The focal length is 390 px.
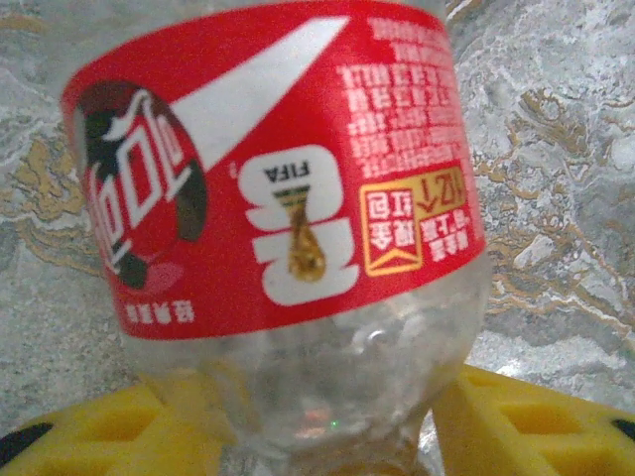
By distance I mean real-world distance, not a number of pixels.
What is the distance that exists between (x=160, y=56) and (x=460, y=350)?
68mm

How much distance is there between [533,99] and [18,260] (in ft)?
0.48

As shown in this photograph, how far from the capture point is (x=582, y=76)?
0.13 meters

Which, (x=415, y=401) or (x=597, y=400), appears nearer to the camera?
(x=415, y=401)

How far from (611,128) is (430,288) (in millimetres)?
118

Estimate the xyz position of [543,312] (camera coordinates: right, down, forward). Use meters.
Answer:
(0.072, 0.024, 0.126)

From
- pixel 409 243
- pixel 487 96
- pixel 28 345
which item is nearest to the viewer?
pixel 409 243

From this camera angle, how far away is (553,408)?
0.224 ft

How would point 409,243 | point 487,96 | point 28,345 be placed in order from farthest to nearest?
1. point 487,96
2. point 28,345
3. point 409,243

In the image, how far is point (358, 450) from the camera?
0.214ft

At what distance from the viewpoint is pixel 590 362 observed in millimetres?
133

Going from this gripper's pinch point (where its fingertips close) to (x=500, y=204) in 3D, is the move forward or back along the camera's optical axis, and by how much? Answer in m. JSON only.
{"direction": "forward", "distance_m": 0.027}

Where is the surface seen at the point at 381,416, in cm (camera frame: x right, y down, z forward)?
(1.0, 2.9, 6.3)

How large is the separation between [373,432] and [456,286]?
28 mm

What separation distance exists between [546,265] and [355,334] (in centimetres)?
9.7

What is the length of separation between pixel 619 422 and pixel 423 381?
0.03 m

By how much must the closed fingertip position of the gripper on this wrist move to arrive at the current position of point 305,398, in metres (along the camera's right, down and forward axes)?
(-0.004, -0.011, -0.034)

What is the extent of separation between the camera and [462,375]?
8.0cm

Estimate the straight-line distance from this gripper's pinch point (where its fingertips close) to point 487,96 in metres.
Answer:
0.10

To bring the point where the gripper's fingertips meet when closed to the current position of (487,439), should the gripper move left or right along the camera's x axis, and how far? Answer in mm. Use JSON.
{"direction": "right", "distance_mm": 26}

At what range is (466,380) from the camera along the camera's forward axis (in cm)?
7.8

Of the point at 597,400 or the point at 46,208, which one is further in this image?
the point at 597,400

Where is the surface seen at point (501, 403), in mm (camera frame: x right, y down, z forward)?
(32, 29, 69)

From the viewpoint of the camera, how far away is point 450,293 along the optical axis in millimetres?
65

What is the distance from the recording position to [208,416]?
0.06m

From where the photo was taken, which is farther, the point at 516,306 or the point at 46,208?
the point at 516,306

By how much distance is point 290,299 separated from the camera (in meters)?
0.06
